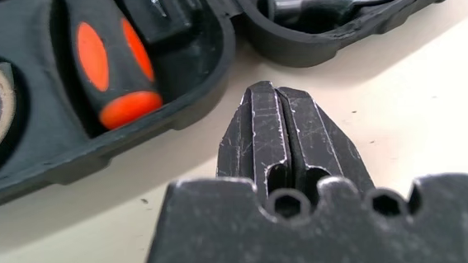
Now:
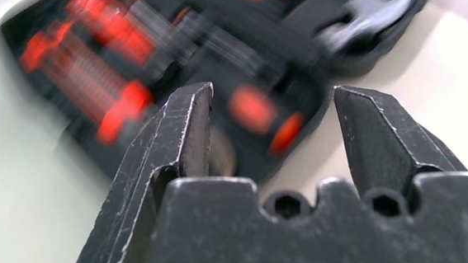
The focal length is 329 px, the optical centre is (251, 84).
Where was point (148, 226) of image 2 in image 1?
on the gripper
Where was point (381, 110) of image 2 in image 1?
on the gripper
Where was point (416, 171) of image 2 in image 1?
on the gripper
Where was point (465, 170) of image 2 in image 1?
on the gripper
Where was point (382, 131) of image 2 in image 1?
on the gripper
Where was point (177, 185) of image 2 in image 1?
on the gripper
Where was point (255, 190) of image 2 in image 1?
on the gripper
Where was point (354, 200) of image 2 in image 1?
on the gripper
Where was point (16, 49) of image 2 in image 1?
out of view
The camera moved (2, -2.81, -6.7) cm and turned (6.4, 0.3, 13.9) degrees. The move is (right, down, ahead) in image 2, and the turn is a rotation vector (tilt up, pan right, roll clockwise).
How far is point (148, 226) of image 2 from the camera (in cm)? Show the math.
Same point in image 1: it moves with the camera, so can't triangulate
Estimated depth: about 6.1 cm
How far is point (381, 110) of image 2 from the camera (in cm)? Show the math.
Same point in image 1: it moves with the camera, so can't triangulate
Estimated depth: about 7.7 cm
